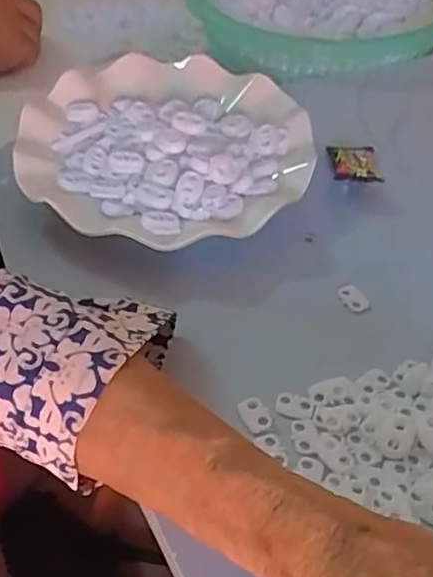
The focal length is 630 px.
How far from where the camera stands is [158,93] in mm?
465

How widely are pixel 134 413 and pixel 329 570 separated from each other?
3.70 inches

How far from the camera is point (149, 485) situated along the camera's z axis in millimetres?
232

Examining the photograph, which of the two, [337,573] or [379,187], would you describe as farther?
[379,187]

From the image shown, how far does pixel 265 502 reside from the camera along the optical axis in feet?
0.663

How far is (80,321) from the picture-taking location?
27.0 cm

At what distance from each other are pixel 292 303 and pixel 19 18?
47.8cm

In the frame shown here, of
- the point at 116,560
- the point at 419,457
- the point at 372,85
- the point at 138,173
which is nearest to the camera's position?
the point at 419,457

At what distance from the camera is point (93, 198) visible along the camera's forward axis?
15.17 inches

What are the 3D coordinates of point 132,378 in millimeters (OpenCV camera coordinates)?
(-34, 37, 253)

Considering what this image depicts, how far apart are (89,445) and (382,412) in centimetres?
14.5

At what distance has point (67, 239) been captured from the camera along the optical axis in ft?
1.204

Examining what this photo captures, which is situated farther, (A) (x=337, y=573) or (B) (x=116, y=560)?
(B) (x=116, y=560)

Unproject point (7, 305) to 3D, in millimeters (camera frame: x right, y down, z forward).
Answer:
(-93, 8, 277)

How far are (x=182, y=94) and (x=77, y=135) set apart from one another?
0.263ft

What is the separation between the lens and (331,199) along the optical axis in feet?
1.366

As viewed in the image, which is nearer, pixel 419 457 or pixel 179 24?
pixel 419 457

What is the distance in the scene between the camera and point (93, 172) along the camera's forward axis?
401mm

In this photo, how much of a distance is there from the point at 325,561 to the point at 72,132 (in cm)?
33.7

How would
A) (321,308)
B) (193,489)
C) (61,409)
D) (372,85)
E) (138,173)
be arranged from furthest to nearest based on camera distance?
(372,85) → (138,173) → (321,308) → (61,409) → (193,489)

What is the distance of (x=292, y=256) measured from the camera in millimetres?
388

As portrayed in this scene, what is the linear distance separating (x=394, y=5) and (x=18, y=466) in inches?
34.58

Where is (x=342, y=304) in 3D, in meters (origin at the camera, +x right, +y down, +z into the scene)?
(0.071, 0.010, 0.363)
